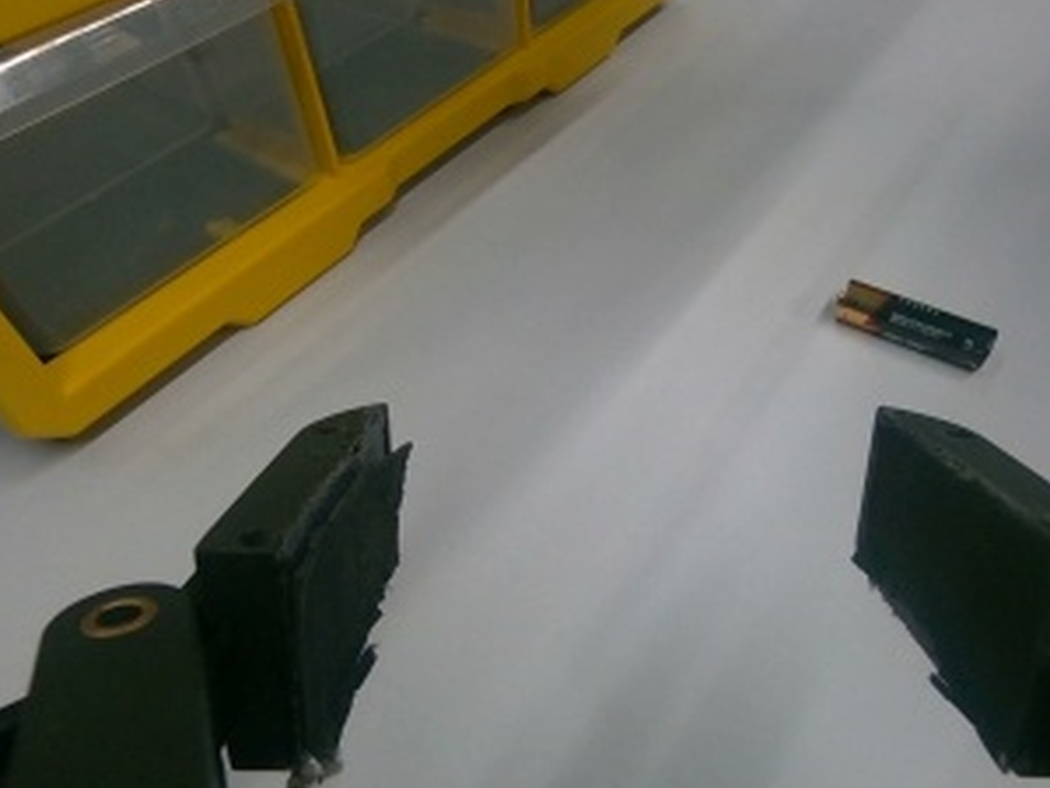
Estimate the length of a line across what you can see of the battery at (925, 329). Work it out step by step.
Real span ≈ 5.0 cm
Endpoints: (837, 297), (988, 352)
Apparent span = sqrt((988 - 837)^2 + (352 - 297)^2) = 161 px
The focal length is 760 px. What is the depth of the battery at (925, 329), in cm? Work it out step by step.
Depth = focal length * real span / apparent span = 760 * 5.0 / 161 = 23.6 cm
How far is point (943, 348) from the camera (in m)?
0.25
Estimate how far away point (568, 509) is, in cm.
22.1
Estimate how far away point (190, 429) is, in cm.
24.4
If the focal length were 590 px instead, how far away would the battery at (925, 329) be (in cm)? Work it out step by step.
Depth = focal length * real span / apparent span = 590 * 5.0 / 161 = 18.3 cm
